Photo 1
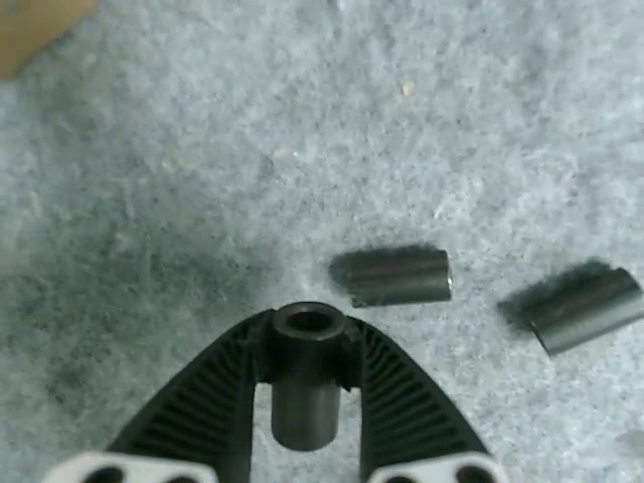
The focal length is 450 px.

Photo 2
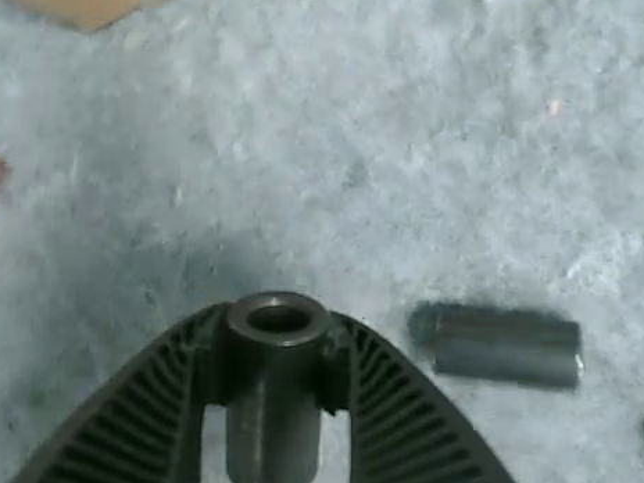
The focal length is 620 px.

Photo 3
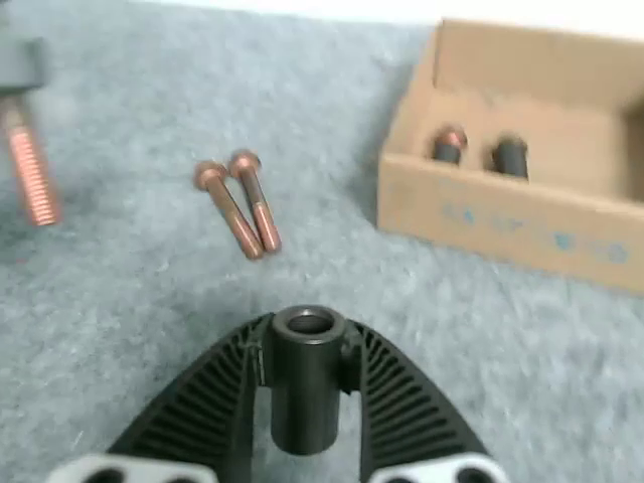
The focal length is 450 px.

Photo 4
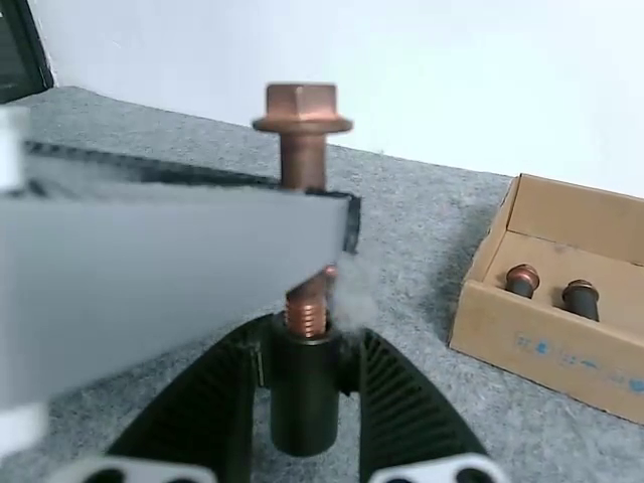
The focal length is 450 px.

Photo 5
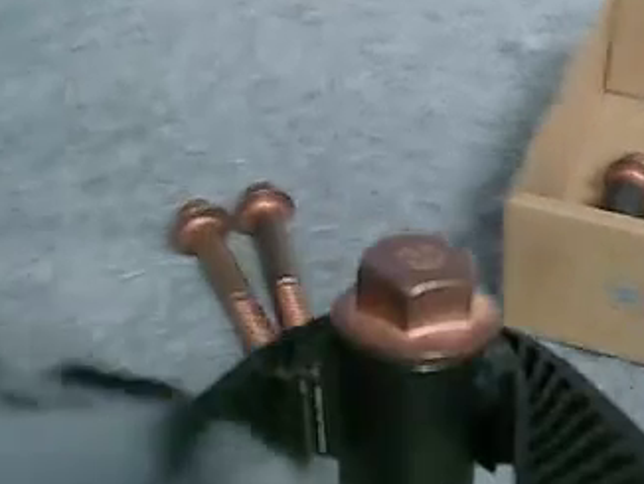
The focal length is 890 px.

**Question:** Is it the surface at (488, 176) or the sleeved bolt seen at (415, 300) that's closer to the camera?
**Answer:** It looks like the sleeved bolt seen at (415, 300) is nearer.

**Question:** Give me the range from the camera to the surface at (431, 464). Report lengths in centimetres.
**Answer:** It's 11.3 centimeters away.

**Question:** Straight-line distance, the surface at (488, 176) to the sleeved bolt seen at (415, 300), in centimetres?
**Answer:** Approximately 23.5 centimeters.

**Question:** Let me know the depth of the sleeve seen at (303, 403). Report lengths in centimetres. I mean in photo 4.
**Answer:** 10.3 centimeters or so.

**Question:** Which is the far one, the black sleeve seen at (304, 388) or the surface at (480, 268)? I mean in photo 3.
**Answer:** I'd go with the surface at (480, 268).

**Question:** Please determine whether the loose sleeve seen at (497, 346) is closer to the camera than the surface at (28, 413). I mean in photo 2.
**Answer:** yep

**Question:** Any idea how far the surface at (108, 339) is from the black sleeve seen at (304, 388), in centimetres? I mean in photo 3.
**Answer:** roughly 14.7 centimeters

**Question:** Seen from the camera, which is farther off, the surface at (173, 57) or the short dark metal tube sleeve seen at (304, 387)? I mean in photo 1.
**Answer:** The surface at (173, 57) is farther.

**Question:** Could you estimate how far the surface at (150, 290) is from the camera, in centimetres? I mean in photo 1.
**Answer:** Roughly 17.7 centimeters.

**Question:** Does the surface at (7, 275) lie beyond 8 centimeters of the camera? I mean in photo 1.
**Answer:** yep

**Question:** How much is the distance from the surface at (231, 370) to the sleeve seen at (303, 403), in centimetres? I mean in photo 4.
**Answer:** About 1.9 centimeters, straight-line.

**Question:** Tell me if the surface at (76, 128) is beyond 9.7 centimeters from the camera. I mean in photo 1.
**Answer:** yep

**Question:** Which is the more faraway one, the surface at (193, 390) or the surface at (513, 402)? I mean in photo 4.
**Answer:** My answer is the surface at (513, 402).

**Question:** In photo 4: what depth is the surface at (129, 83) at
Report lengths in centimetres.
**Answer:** The surface at (129, 83) sits about 61.3 centimeters away.

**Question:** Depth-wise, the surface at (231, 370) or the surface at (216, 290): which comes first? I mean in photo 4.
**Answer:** That's the surface at (216, 290).

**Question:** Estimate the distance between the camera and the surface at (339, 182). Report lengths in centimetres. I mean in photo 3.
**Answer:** Looks like 28.4 centimeters.

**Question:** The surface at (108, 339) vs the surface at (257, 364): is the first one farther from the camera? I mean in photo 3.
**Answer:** yep

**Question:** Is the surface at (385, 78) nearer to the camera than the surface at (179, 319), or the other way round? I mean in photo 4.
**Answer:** That's the surface at (179, 319).

